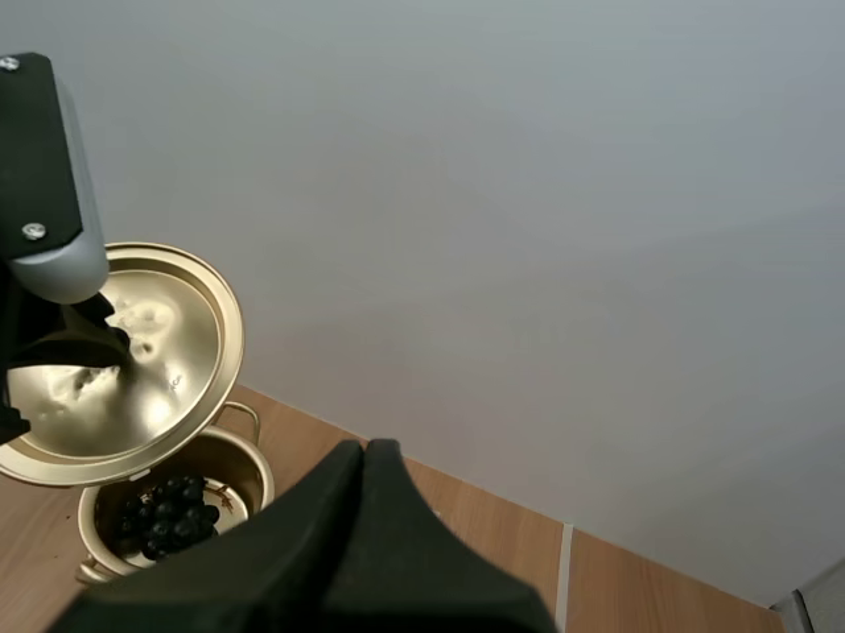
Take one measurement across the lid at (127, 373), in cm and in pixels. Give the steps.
Actual span ≈ 16.6 cm
Opposite edges: (41, 484), (211, 267)
Span in the image = sqrt((211 - 41)^2 + (484 - 267)^2) = 276 px
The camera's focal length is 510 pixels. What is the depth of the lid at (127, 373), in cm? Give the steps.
Depth = focal length * actual span / span in the image = 510 * 16.6 / 276 = 30.7 cm
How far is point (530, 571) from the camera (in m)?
0.58
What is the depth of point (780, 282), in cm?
41.0
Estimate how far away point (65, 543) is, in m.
0.49
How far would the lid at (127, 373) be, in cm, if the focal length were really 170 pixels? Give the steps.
Depth = focal length * actual span / span in the image = 170 * 16.6 / 276 = 10.2 cm
